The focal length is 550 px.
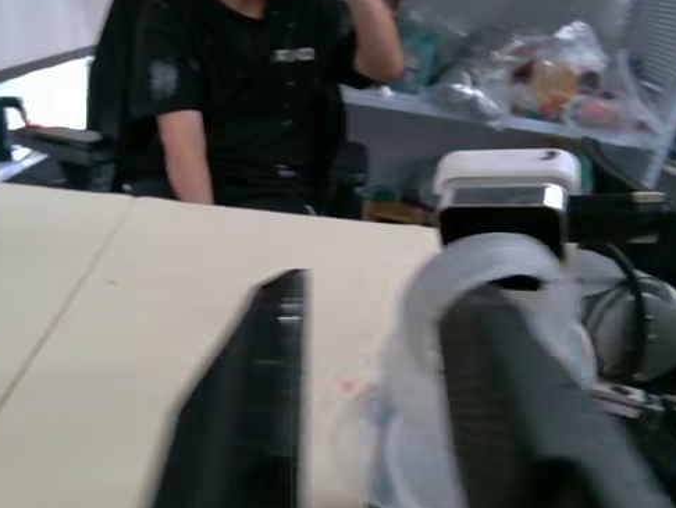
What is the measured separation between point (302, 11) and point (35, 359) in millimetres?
835

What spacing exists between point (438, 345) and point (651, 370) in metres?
0.254

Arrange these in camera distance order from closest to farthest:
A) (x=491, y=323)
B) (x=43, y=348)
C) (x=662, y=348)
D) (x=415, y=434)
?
(x=491, y=323) < (x=415, y=434) < (x=662, y=348) < (x=43, y=348)

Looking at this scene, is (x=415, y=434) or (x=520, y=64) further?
(x=520, y=64)

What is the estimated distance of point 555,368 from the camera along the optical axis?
0.073 meters

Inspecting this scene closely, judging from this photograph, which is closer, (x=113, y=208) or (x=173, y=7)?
(x=113, y=208)

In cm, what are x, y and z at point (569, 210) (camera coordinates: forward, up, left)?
(17.9, 1.4, -7.4)

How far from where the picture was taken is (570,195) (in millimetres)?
180

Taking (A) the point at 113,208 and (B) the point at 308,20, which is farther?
(B) the point at 308,20

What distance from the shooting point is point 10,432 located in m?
0.318

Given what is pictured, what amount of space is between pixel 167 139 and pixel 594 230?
2.918ft

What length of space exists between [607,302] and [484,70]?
50.59 inches

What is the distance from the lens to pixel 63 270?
47.6 cm

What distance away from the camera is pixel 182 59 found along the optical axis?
0.948 metres

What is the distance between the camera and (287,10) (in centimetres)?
99.5

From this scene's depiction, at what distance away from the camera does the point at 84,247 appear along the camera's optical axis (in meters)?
0.518

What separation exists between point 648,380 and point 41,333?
0.401 m

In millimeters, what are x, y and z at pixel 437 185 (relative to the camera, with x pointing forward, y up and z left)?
(195, 24, -35)

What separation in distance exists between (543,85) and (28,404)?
4.638ft

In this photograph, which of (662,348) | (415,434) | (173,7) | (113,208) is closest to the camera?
(415,434)

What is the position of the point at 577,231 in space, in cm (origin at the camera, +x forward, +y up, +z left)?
(18.2, 0.7, -7.8)

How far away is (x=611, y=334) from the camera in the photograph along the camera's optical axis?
0.897 ft

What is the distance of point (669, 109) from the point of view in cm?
146.6
